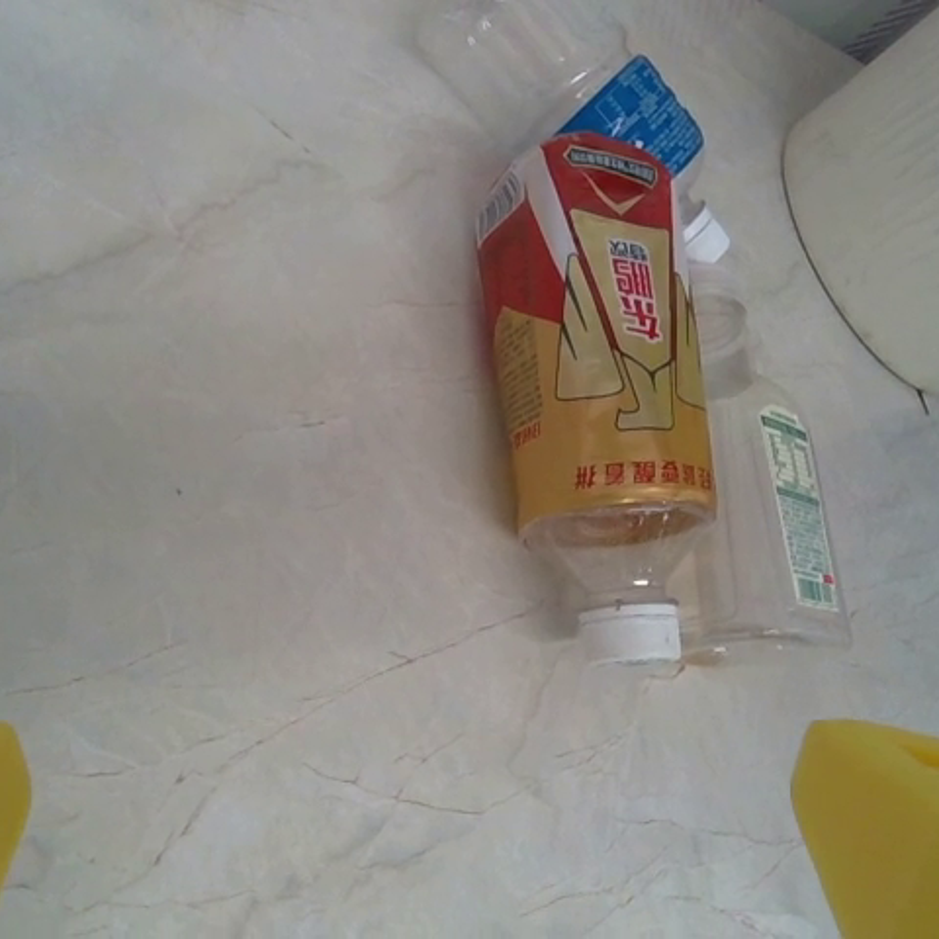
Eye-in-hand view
With pixel x growing to the right, is the blue bottle at pixel x=611, y=106's x-coordinate larger or smaller than the gripper's in the camera image? larger
In a 180-degree rotated copy of this photo, is the gripper to the right of the red bottle at pixel x=601, y=390? yes
If the robot turned its wrist camera as little as possible so that the blue bottle at pixel x=611, y=106 just slipped out of view, would it turn right or left? left
